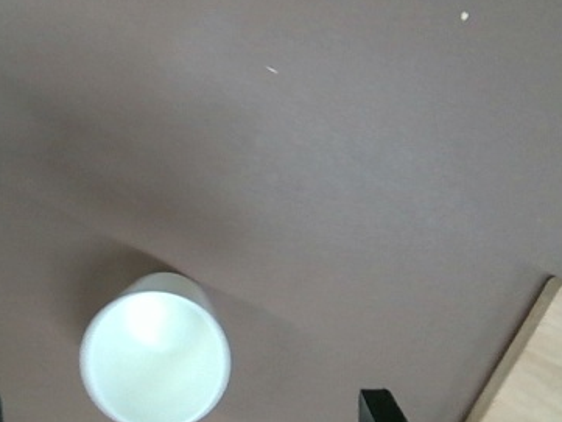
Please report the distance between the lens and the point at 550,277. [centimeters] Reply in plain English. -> I'd estimate 41.5 cm.
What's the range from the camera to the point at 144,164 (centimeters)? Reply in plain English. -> It's about 37.6 cm away.
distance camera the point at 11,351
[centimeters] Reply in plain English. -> Estimated at 38.3 cm.
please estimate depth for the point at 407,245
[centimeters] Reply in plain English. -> Depth: 40.2 cm.
